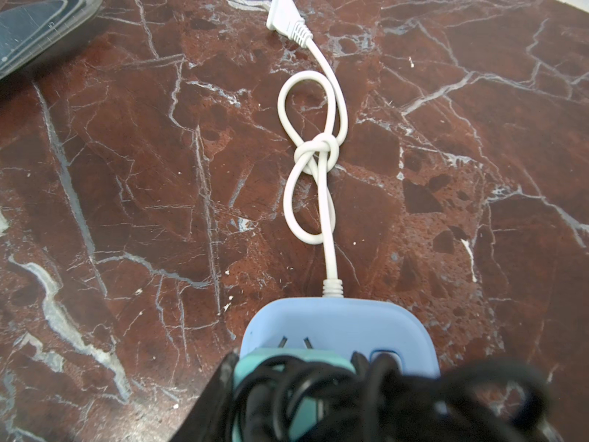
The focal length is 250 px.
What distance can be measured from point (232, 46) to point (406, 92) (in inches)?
6.45

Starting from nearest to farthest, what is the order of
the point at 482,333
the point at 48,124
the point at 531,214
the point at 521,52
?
1. the point at 482,333
2. the point at 531,214
3. the point at 48,124
4. the point at 521,52

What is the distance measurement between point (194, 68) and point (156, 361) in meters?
0.22

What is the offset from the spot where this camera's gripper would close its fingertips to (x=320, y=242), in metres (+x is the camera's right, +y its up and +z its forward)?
(0.018, 0.038, 0.074)

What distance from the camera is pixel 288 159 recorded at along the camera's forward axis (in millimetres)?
193

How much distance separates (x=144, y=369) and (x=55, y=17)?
11.44 inches

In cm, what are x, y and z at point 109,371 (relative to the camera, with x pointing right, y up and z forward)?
(-11.0, -8.3, 14.5)

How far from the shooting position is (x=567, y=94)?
0.701 ft

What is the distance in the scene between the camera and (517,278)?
6.42 inches

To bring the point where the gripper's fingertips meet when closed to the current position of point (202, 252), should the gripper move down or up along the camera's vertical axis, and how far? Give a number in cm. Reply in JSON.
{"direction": "up", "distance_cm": 3.1}

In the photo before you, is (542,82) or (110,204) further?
(542,82)

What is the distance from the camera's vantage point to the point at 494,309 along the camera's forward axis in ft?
0.51

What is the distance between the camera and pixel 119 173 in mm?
190

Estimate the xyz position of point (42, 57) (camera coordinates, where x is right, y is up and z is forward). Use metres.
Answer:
(-0.237, 0.143, 0.231)

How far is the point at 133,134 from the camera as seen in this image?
202mm

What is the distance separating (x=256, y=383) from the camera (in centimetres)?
7.7

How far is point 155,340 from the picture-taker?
151mm

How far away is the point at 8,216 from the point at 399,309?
272mm

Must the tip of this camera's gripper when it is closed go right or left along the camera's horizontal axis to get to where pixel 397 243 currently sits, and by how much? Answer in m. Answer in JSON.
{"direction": "right", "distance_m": 0.071}

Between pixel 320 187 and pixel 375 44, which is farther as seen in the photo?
pixel 375 44

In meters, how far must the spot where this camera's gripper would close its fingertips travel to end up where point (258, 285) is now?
0.07

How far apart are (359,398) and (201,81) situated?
24.3 centimetres

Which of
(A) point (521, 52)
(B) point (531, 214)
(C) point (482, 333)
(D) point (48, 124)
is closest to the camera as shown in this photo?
(C) point (482, 333)

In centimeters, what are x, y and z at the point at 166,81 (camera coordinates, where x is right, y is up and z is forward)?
(-11.4, 11.6, 22.1)

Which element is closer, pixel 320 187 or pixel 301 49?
pixel 320 187

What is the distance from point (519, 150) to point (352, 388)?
22.2 centimetres

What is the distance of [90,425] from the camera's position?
0.448ft
